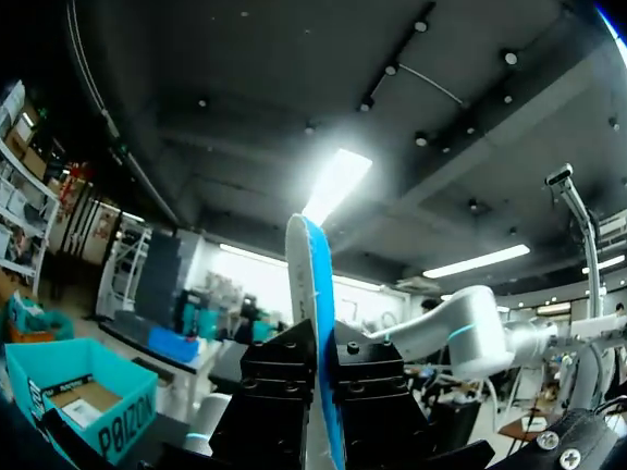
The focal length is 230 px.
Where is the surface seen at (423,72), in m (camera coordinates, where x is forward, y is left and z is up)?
(1.253, -0.807, 1.225)

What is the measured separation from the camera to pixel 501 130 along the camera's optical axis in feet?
3.741

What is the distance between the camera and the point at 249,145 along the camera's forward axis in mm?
2410

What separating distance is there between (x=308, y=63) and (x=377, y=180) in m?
1.513

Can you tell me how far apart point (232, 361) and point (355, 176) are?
1.820m

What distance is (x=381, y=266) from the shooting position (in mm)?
4451

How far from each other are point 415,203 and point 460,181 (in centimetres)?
62.2

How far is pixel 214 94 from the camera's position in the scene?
5.900 feet

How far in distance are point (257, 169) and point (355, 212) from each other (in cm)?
149.2

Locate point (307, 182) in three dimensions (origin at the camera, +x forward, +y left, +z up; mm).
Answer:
(2797, 75, 651)

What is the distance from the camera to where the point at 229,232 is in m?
4.108

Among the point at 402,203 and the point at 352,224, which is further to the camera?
the point at 352,224

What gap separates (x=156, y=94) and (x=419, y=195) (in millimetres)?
3147

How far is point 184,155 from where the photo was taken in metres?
2.712

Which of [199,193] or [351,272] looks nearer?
[199,193]

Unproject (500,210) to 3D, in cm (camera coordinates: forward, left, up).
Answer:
(227.4, -243.3, 34.1)

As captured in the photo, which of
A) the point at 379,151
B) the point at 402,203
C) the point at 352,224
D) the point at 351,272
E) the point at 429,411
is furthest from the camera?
the point at 351,272

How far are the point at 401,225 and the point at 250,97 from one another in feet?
8.241

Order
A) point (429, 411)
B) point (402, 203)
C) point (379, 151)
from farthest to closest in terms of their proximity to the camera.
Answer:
point (402, 203)
point (379, 151)
point (429, 411)

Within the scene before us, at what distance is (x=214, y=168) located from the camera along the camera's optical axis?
287.8 centimetres

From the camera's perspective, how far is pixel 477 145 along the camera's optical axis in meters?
1.378

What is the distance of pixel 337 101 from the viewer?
1.733 m

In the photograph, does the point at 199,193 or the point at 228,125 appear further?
the point at 199,193
